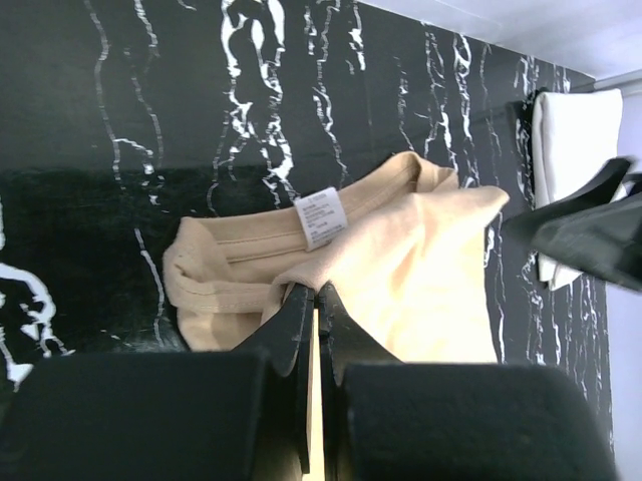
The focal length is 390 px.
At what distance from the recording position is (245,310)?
17.8cm

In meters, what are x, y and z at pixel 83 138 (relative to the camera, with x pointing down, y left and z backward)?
(-0.043, 0.097, -0.157)

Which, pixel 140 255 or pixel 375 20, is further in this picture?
pixel 375 20

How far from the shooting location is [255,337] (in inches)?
3.57

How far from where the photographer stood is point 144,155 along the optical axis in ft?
0.565

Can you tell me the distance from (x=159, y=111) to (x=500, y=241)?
33.0 centimetres

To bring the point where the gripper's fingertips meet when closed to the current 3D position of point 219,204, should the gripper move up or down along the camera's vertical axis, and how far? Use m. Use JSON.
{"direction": "up", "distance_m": 0.039}

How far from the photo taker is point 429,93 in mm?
308

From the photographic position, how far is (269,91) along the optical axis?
0.214 m

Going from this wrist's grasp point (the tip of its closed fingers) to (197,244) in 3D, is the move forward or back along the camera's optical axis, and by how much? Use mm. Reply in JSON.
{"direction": "forward", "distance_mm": 31}

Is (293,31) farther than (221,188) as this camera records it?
Yes

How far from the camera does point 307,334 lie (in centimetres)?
9.5

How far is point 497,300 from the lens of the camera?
38.0cm

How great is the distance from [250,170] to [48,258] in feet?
0.323

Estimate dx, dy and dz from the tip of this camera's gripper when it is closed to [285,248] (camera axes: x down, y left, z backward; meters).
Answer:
(-0.017, 0.017, -0.051)

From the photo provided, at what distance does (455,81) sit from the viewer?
33.3cm

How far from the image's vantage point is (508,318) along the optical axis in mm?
396

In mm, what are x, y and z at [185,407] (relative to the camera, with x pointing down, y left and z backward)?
(13, 11, -31)

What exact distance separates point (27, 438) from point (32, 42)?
172 mm

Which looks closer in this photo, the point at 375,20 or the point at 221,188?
the point at 221,188

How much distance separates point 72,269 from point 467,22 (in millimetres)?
335

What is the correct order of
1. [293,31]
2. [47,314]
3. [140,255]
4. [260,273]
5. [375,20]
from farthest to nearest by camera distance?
1. [375,20]
2. [293,31]
3. [260,273]
4. [140,255]
5. [47,314]

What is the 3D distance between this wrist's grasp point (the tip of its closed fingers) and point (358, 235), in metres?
0.033

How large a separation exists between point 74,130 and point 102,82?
0.024 metres

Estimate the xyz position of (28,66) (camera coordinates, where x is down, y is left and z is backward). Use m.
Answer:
(-0.067, 0.110, -0.146)

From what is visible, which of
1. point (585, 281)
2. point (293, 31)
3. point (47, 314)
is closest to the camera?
point (47, 314)

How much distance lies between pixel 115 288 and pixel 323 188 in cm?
12.6
